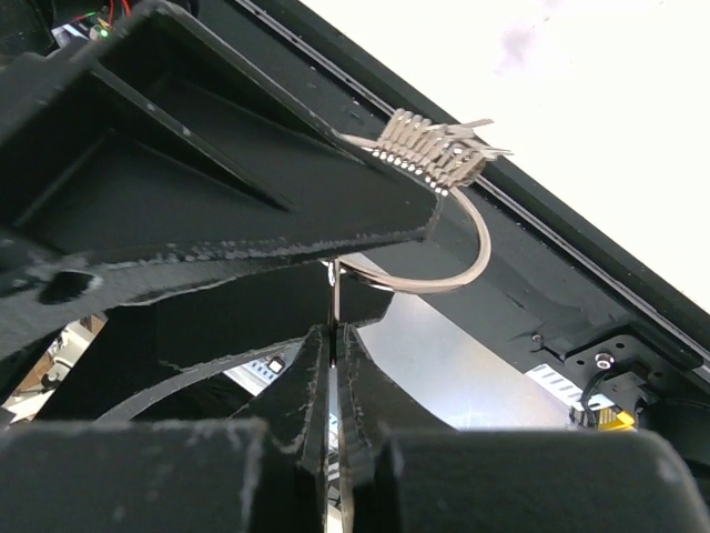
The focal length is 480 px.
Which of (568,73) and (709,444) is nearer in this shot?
(568,73)

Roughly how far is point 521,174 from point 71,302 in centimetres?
30.9

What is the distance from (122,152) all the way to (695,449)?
0.425 m

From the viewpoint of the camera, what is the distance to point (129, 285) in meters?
0.090

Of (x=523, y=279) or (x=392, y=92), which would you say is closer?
(x=392, y=92)

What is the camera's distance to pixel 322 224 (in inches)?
4.14

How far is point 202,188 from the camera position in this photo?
104 mm

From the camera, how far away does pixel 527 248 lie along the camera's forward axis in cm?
37.4

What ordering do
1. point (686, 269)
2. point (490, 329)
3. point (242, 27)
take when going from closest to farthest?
point (686, 269)
point (242, 27)
point (490, 329)

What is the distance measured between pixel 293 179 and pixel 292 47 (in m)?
0.277

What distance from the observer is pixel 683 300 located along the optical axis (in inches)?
13.65

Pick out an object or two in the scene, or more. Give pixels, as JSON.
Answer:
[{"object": "keyring", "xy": [472, 250]}]

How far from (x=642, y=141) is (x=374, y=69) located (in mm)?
173

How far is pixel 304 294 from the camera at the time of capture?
0.520 ft

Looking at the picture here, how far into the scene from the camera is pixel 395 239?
4.31 inches

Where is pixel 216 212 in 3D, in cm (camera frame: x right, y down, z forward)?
(-3.0, -1.1, 10.1)

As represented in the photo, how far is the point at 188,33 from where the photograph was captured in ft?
0.348

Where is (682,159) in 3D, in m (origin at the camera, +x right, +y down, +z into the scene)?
(0.190, -0.062, 0.282)
